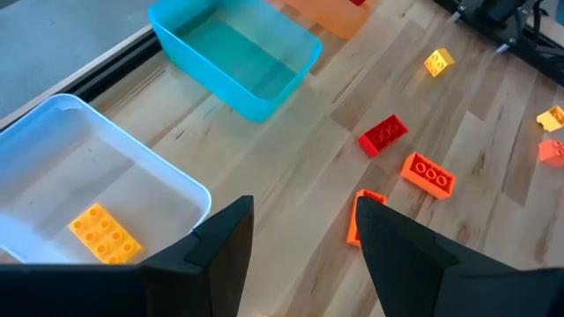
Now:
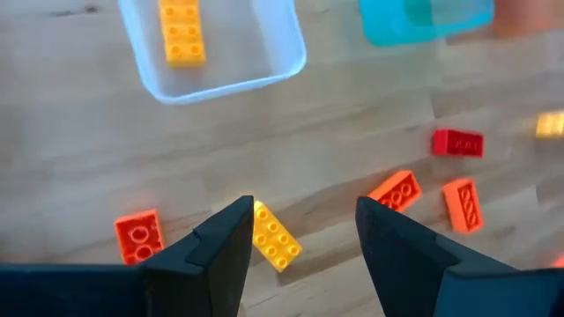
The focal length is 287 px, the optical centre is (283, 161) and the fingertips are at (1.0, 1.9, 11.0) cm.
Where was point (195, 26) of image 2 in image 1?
[116, 231]
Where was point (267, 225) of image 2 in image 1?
out of view
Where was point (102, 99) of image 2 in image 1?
out of view
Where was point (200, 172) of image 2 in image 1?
out of view
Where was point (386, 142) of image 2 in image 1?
[329, 180]
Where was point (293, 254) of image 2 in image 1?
out of view
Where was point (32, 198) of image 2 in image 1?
out of view
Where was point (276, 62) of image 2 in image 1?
[196, 200]
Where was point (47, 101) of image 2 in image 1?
out of view
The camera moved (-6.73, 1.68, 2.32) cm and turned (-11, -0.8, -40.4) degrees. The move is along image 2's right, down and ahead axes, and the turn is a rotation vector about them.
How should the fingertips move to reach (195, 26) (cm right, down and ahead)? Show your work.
Same point in image 1: (116, 231)
Lens distortion: small
Without the rotation = (116, 231) rotated by (11, 0.8, 40.4) degrees = (132, 56)
Parallax in x = 132 - 195 = -63 px
Pixels from centre = 132 - 283 = -151 px
Depth = (focal length × move right - pixels from centre × move ahead) / parallax = (287 × (-6.73) - (-151) × 2.32) / (-63) = (-1931.51 - (-350.32)) / (-63) = -1581.19 / (-63) = 25.1 cm
Right of the camera = (x - centre x) × depth / focal length = (195 - 283) × 25.1 / 287 = -7.7 cm
Down from the camera = (y - centre y) × depth / focal length = (26 - 161) × 25.1 / 287 = -11.8 cm
Offset = (right, down, depth) - fingertips = (-7.7, -11.8, 25.1) - (1.0, 1.9, 11.0) = (-8.7, -13.7, 14.1) cm
Between the fingers? no
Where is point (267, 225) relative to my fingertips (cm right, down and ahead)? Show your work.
Same point in image 1: out of view, so can't triangulate
Estimated depth ≈ 27.1 cm
Right of the camera = (x - centre x) × depth / focal length = (267 - 283) × 27.1 / 287 = -1.5 cm
Down from the camera = (y - centre y) × depth / focal length = (225 - 161) × 27.1 / 287 = 6.0 cm
Offset = (right, down, depth) - fingertips = (-1.5, 6.0, 27.1) - (1.0, 1.9, 11.0) = (-2.5, 4.1, 16.1) cm
Between the fingers? no
